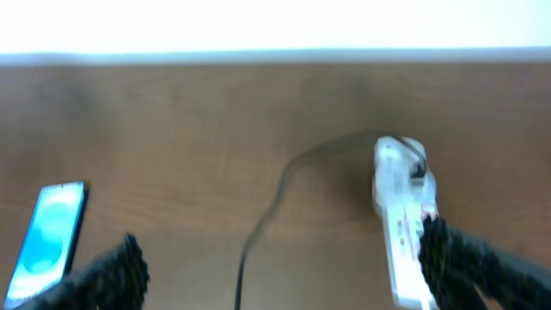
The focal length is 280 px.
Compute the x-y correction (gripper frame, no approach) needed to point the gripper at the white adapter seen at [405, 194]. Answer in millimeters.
Go 154 millimeters to the right and 108 millimeters down.
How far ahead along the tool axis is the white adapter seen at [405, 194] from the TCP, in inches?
8.2 inches.
